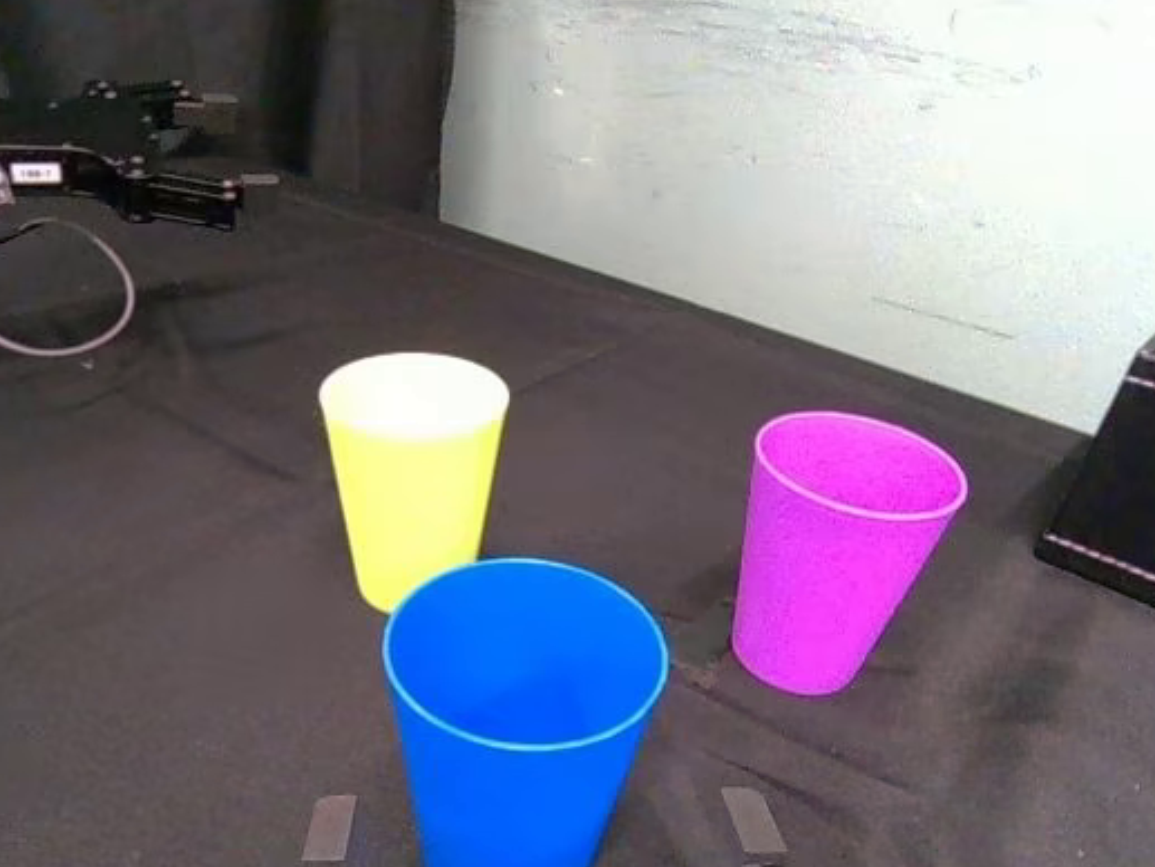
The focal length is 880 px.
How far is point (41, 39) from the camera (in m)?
0.78
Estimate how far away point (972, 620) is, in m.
0.34
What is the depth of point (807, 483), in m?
0.31
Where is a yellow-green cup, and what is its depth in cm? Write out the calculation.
Position in the image: (412, 474)
Edge pixels: (339, 493), (496, 460)
Span in the image = √((496 − 339)² + (493 − 460)²) = 160 px
True span ≈ 5.5 cm
Distance from the camera = focal length × true span ÷ span in the image = 880 × 5.5 ÷ 160 = 30.2 cm
